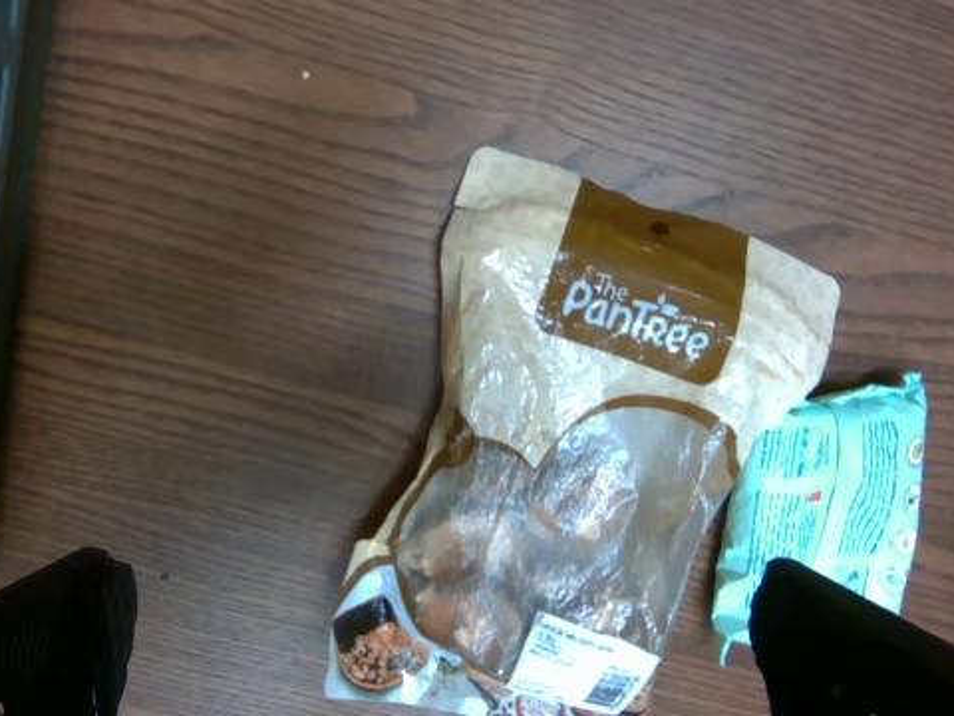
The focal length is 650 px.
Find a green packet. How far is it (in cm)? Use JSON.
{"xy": [823, 504], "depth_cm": 25.7}
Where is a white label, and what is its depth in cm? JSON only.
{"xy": [581, 669], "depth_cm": 25.0}
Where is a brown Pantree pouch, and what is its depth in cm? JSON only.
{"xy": [638, 325], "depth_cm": 23.5}
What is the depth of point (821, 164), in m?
0.262
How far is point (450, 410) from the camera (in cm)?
24.3
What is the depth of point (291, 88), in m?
0.247
